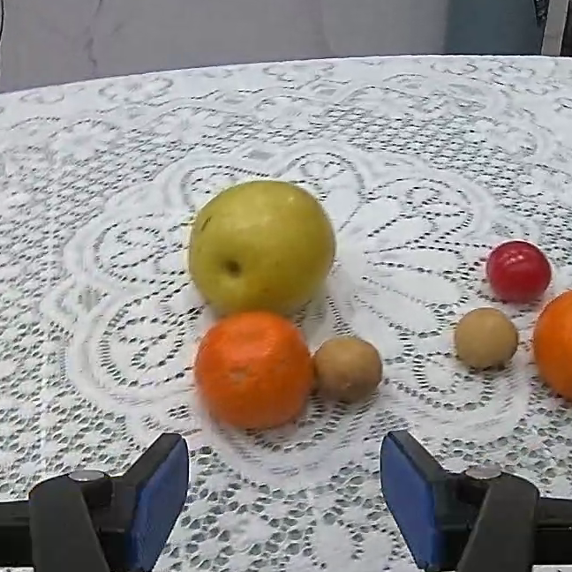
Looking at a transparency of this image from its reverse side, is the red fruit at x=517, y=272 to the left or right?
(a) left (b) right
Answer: a
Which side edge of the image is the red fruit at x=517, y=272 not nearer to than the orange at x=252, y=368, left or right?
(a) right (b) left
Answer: b
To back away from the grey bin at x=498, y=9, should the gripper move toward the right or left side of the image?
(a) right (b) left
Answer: b
